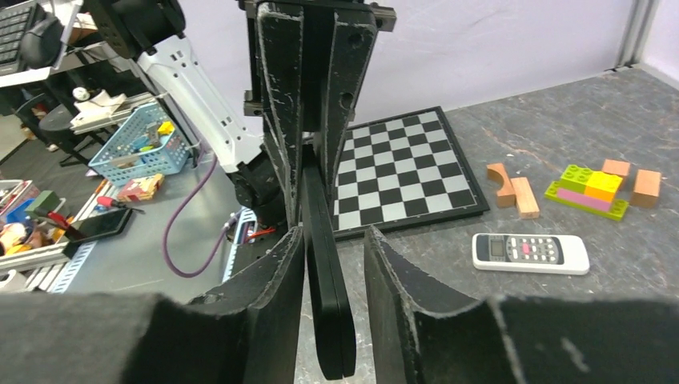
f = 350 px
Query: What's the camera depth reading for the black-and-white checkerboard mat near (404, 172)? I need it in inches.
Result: approximately 24.1 inches
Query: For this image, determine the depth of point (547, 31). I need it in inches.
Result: approximately 28.3 inches
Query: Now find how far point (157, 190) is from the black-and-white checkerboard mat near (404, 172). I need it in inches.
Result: approximately 23.0 inches
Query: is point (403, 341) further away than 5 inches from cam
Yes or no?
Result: no
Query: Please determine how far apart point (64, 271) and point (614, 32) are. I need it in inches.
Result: approximately 48.7 inches
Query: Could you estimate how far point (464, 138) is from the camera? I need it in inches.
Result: approximately 26.5 inches
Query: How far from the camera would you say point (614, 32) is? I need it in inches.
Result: approximately 28.4 inches
